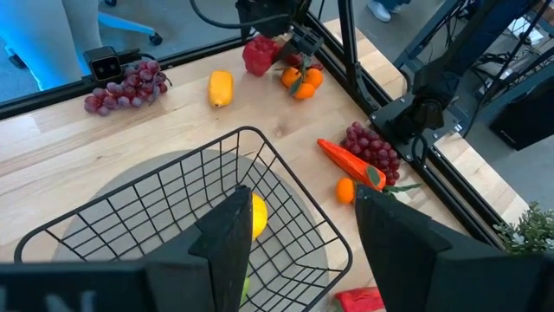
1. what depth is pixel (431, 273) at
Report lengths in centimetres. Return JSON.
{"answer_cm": 6.3}
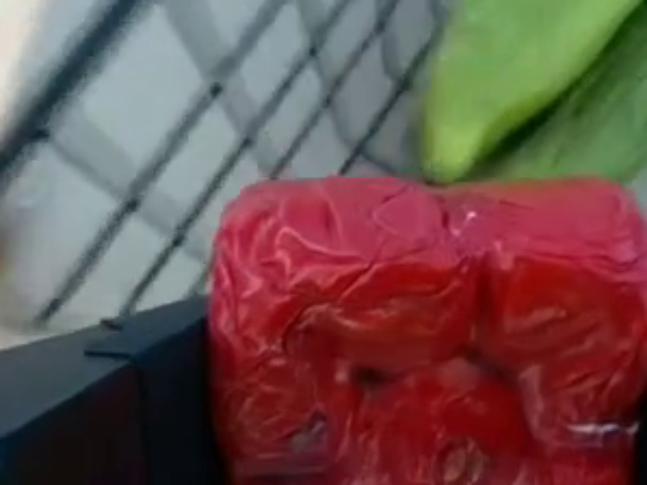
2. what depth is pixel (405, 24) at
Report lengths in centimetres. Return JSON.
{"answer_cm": 23.5}
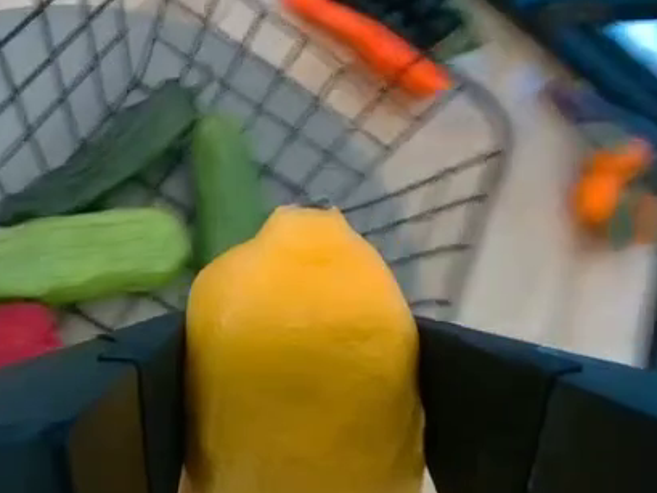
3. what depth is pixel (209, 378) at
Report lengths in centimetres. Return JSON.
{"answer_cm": 8.6}
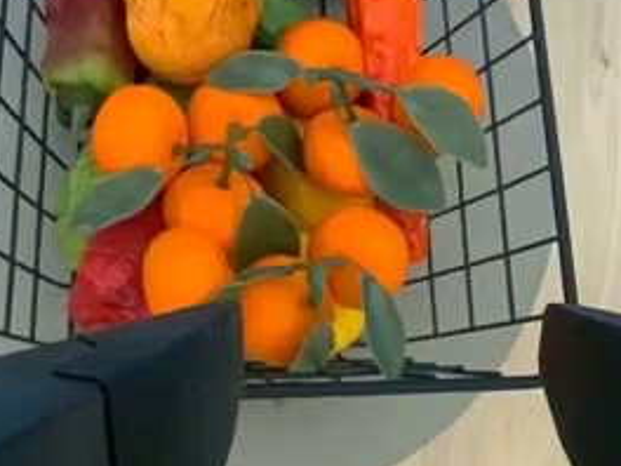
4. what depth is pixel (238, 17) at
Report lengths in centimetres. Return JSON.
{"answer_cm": 31.9}
